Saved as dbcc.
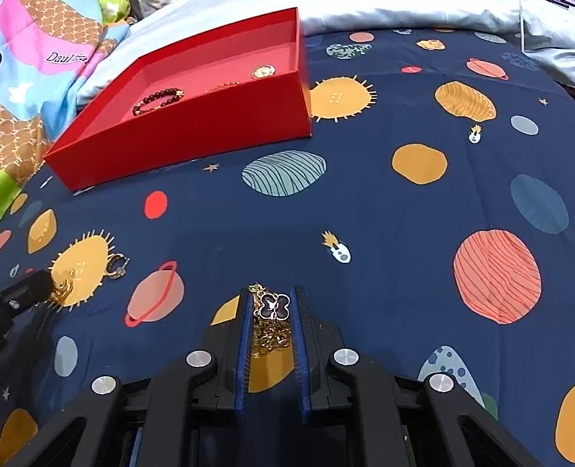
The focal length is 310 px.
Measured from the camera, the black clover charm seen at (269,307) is 127 mm away.
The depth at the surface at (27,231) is 237 mm.
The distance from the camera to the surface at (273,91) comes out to 177 mm.
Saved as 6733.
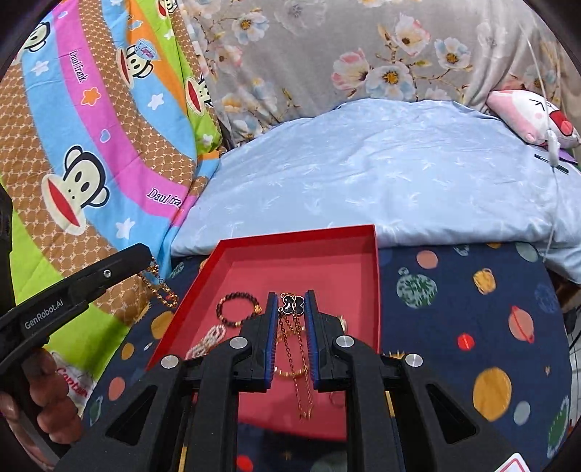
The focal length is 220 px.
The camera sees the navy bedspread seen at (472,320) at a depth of 175 mm.
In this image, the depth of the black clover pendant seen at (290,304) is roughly 127 mm.
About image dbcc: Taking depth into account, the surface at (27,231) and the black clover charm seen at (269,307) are 283 mm apart.
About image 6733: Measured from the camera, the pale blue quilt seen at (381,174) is 396 mm away.
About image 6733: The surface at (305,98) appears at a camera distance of 858 mm.
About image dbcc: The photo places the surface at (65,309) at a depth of 164 mm.
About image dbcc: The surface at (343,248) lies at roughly 146 mm from the camera.
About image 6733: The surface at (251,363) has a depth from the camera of 71 mm.
